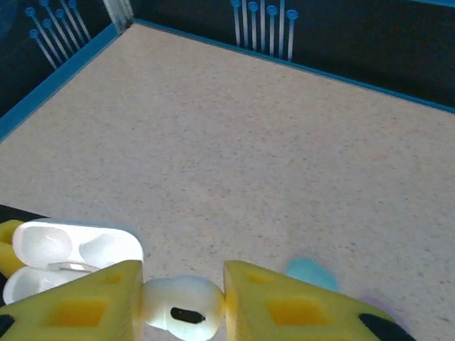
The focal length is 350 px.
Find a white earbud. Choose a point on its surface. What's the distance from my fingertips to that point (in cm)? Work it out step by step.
Where the fingertips would meet: pixel (183, 278), depth ≈ 9.3 cm
White earbud: pixel (175, 295), depth ≈ 8.6 cm
Ahead = object depth − fingertip depth = 8.6 − 9.3 = -0.7 cm
Right of the fingertips ≈ -0.2 cm
Down from the fingertips ≈ 0.2 cm
Straight-line distance = √(ahead² + right² + down²) = √((-0.7)² + (-0.2)² + 0.2²) = 0.8 cm
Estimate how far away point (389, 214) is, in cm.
43.4
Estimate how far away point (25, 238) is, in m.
0.155
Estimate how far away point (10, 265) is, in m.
0.170
